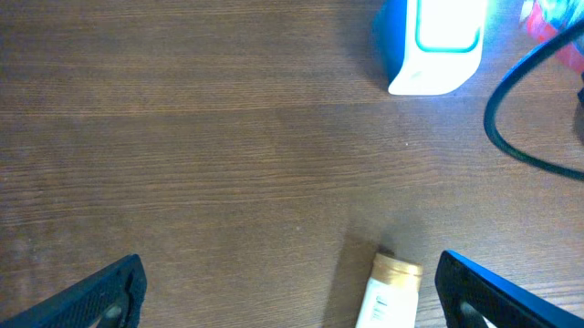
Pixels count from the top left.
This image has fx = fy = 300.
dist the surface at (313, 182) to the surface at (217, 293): 6.2 in
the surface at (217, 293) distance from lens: 12.2 in
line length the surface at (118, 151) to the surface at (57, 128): 2.7 in
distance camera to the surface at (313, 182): 13.3 in
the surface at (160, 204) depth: 12.4 in
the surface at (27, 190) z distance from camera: 11.8 in
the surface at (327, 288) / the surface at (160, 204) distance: 8.0 in
